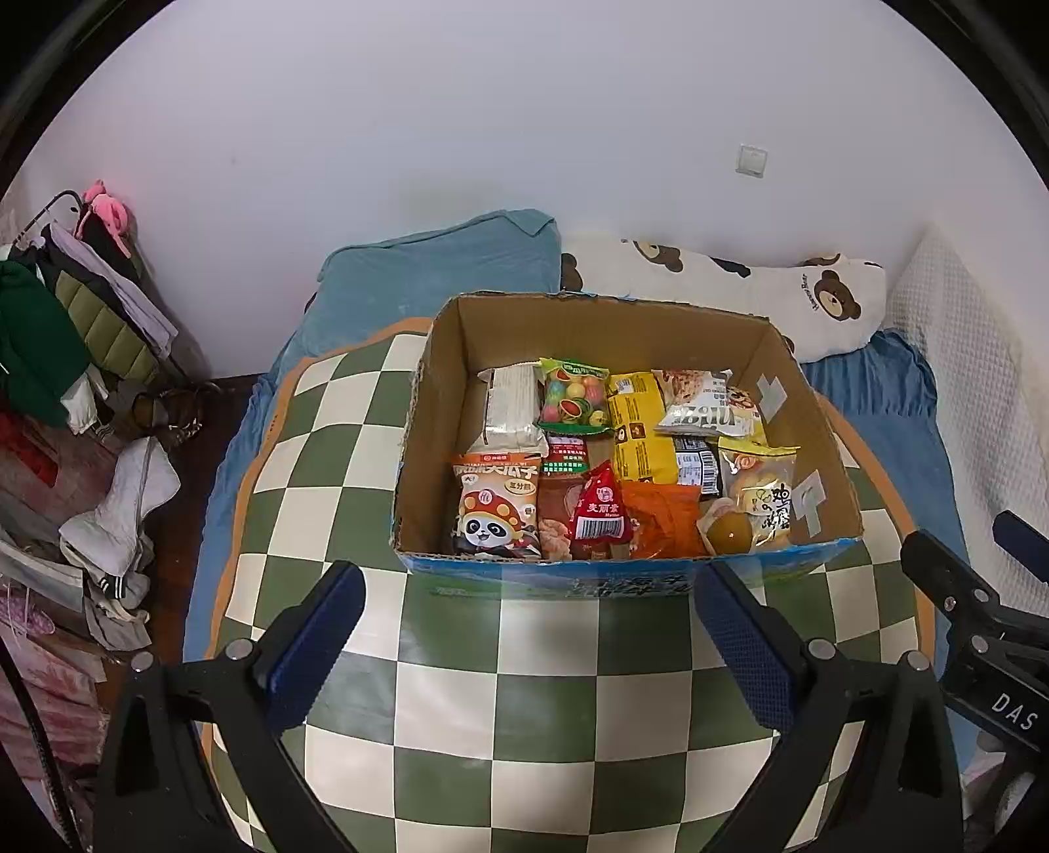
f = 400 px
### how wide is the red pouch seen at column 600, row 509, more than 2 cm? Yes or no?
yes

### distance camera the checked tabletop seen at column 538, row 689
~27.5 cm

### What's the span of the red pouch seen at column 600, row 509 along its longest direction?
~5.8 cm

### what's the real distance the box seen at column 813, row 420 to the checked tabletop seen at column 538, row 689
~33.3 cm

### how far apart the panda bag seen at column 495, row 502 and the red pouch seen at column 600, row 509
~8.6 cm

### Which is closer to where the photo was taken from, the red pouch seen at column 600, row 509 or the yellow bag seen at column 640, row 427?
the red pouch

